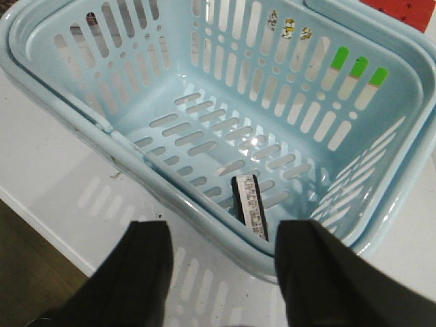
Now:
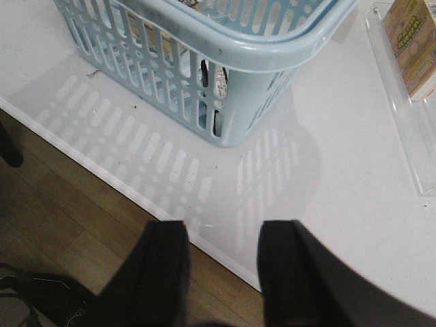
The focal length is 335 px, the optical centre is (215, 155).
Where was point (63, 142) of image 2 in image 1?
[83, 260]
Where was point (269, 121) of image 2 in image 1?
hidden
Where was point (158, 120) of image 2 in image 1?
[184, 232]
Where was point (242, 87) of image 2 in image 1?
hidden
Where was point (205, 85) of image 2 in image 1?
hidden
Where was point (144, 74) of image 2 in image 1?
hidden
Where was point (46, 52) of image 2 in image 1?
[70, 148]
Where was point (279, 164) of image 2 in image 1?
hidden
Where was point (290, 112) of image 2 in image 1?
hidden
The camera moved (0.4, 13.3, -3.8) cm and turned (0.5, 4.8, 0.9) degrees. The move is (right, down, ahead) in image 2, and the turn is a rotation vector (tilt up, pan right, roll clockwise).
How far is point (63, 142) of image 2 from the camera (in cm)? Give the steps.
In image 1: (83, 260)
Lens distortion: small
Corrected for the turn = (83, 260) rotated by (-0.5, -4.8, -0.9) degrees = (51, 270)
Shift in y = 270 - 142 = 128 px
Pixels from centre = 270 - 155 = 115 px
Depth = (focal length * move down - pixels from centre * move ahead) / shift = (335 * 13.3 - 115 * (-3.8)) / 128 = (4455.5 - (-437)) / 128 = 4892.5 / 128 = 38.2 cm
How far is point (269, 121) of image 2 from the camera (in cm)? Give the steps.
In image 1: hidden, so can't triangulate
Estimated depth ~ 42.5 cm
